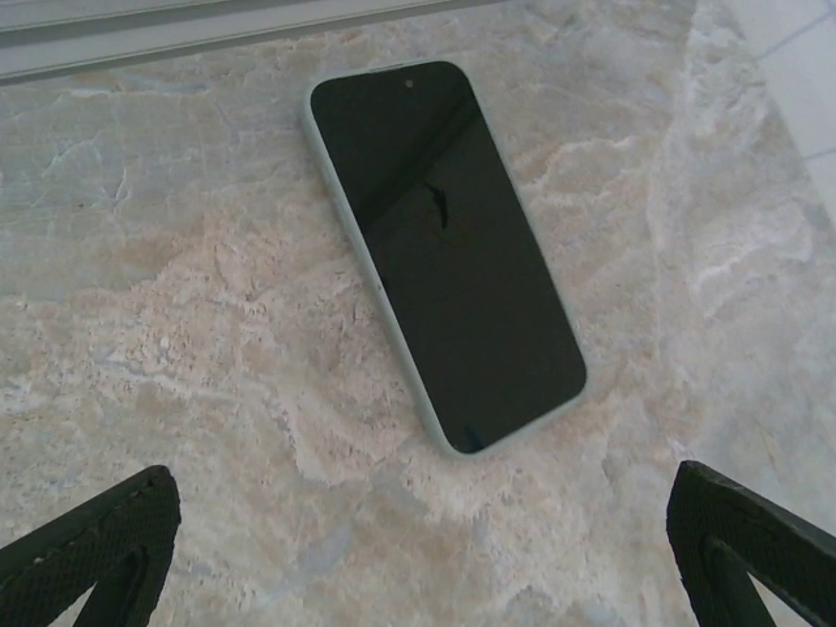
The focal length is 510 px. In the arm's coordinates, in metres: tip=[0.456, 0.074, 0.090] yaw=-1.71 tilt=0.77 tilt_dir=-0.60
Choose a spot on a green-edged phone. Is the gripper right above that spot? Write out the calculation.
Green-edged phone: pixel (444, 248)
Spot straight below the gripper: (321, 459)
Error right in the picture ~ 0.042 m
Error up in the picture ~ 0.076 m
Picture right, in the arm's axes = (cos(yaw), sin(yaw)) = (cos(-1.71), sin(-1.71)) = (-0.139, -0.990)
Picture up, in the arm's axes = (-sin(yaw), cos(yaw)) = (0.990, -0.139)
Move = error right * picture right + error up * picture up = 0.042 * (-0.139, -0.990) + 0.076 * (0.990, -0.139) = (0.069, -0.052) m
Goal = tip + move = (0.456, 0.074) + (0.069, -0.052) = (0.525, 0.022) m
Distance to move = sqrt(0.069**2 + (-0.052)**2) = 0.086 m
Lined up (within 0.02 m)? 0.086 >= 0.02, so no
